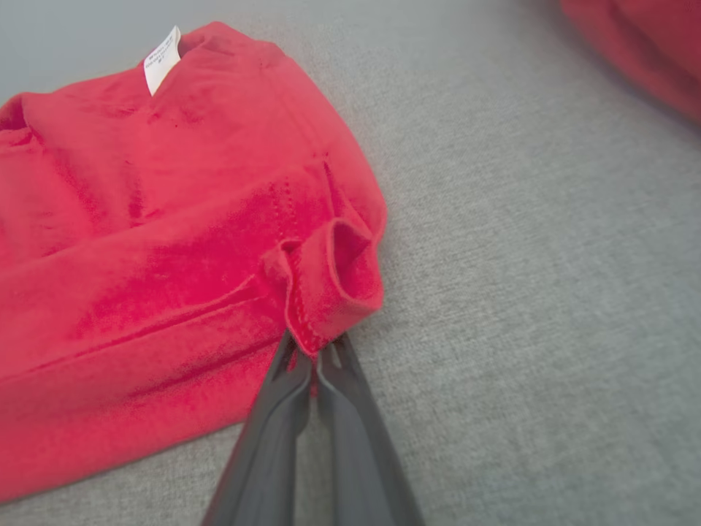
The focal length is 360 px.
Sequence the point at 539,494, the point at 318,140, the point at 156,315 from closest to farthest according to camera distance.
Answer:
the point at 539,494, the point at 156,315, the point at 318,140

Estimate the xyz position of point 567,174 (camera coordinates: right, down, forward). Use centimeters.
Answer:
(6.7, -2.7, 12.1)

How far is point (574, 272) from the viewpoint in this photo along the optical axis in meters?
0.10

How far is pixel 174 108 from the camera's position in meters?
0.16

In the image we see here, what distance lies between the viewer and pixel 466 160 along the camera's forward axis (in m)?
0.13

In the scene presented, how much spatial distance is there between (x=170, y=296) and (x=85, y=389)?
35mm

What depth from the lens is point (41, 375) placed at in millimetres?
91

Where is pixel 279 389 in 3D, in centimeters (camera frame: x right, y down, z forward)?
(-1.5, 2.7, 7.3)

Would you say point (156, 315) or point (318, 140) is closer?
point (156, 315)

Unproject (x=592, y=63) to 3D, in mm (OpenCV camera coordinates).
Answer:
(89, -73, 146)

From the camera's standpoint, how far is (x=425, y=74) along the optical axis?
161 mm

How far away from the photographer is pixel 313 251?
92mm

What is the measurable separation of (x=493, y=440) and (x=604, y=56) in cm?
14.4

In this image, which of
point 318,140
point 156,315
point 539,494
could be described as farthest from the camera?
point 318,140

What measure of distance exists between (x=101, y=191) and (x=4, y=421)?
8.5cm

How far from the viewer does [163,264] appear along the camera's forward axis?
0.11 m

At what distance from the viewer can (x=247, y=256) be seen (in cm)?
10.8

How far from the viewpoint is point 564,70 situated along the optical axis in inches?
5.77

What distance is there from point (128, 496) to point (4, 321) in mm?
70

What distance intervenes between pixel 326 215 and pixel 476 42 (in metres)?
0.12

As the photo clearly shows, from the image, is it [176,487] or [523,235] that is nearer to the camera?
[176,487]

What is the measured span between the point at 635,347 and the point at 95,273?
0.492 ft

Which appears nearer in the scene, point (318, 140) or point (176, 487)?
point (176, 487)
